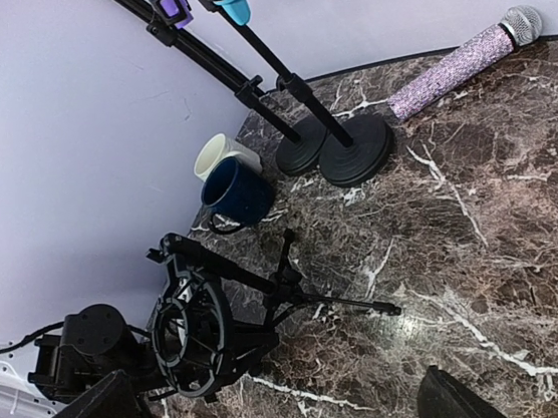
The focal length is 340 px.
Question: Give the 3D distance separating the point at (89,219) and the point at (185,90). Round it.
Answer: 36 cm

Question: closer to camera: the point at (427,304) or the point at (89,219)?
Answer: The point at (427,304)

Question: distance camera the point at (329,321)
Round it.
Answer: 37 cm

